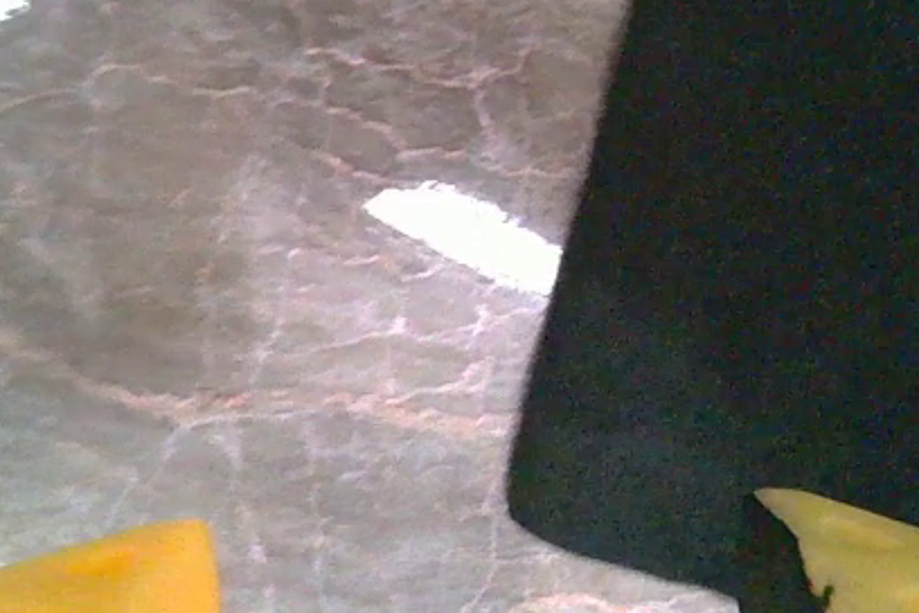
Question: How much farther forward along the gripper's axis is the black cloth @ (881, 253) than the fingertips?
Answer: 3.0 cm

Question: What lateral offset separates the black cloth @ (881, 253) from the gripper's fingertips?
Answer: right 5.1 cm

